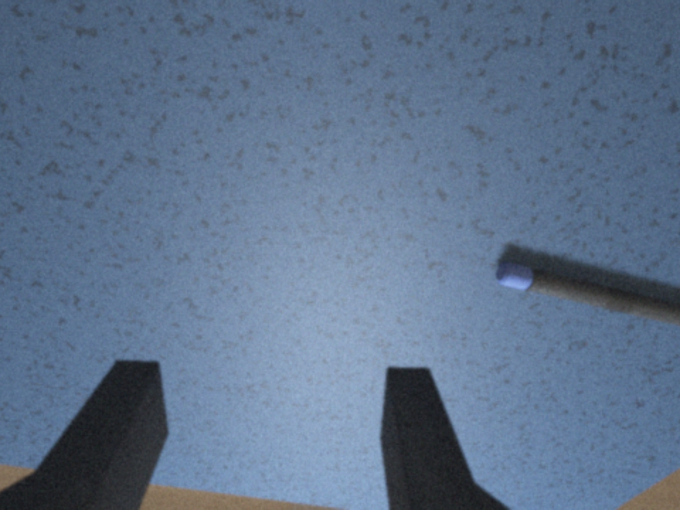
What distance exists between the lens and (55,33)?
13.0cm

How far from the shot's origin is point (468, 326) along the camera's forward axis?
0.686ft

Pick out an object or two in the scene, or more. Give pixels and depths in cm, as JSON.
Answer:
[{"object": "pen", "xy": [614, 299], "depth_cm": 19.0}]

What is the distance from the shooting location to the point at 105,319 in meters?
0.200

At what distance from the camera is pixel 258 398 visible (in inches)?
9.38

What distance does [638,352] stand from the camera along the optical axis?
22.3 cm

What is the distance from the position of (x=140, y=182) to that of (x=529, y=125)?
120 millimetres

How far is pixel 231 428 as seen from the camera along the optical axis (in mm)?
255

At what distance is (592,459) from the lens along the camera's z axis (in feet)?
0.933

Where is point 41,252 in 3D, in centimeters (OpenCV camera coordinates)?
(-10.6, -0.1, 17.7)

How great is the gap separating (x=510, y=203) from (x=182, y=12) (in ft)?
0.375

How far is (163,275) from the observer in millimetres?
186

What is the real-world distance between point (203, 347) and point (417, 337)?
0.090 metres

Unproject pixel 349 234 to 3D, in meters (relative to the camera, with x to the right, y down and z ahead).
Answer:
(0.003, -0.007, 0.176)

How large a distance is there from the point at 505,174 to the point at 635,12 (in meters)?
0.053
